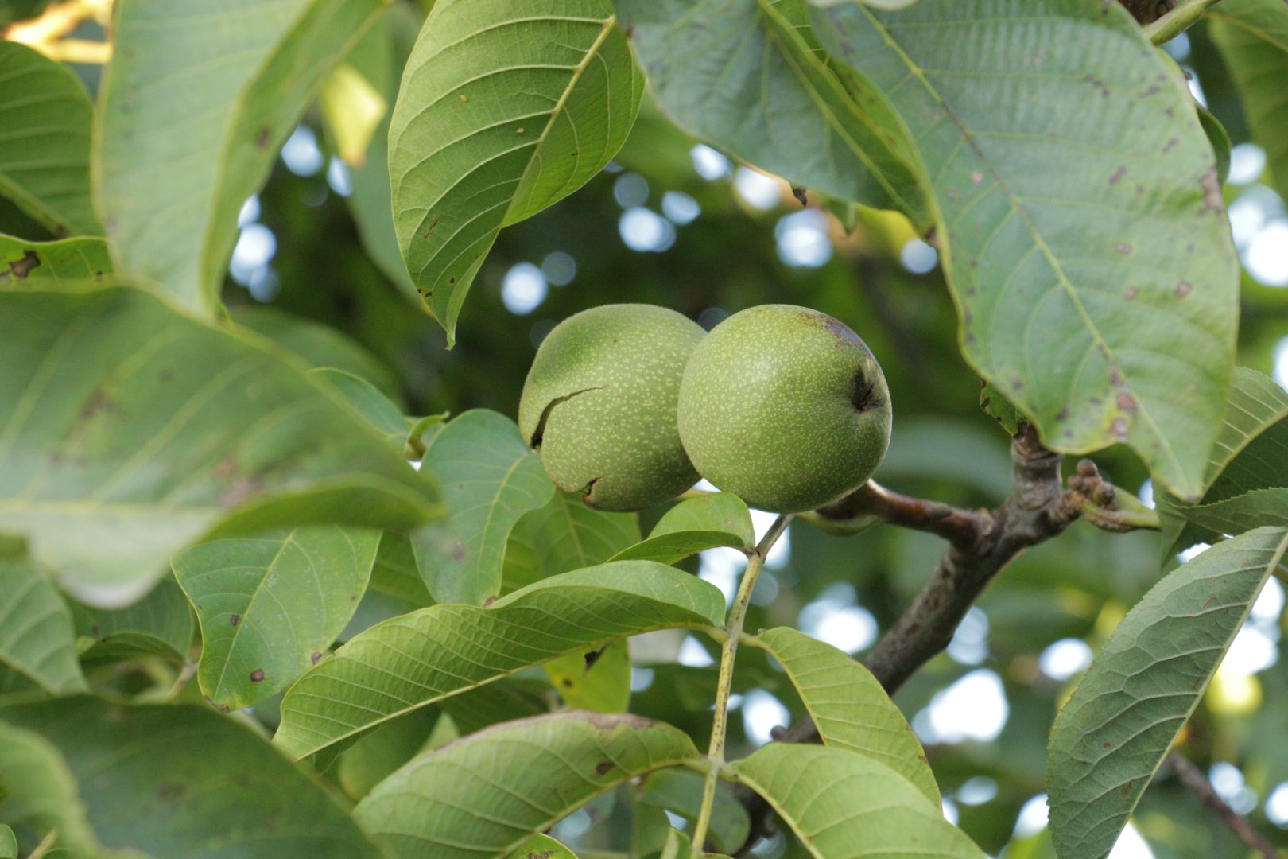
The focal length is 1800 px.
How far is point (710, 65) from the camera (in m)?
0.313
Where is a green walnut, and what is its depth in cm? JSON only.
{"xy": [785, 407], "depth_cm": 37.4}
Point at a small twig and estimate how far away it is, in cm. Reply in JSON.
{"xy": [898, 514], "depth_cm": 42.4}
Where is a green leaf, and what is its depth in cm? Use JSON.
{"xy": [490, 643], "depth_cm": 34.3}
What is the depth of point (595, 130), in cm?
37.8
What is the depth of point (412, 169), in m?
0.369
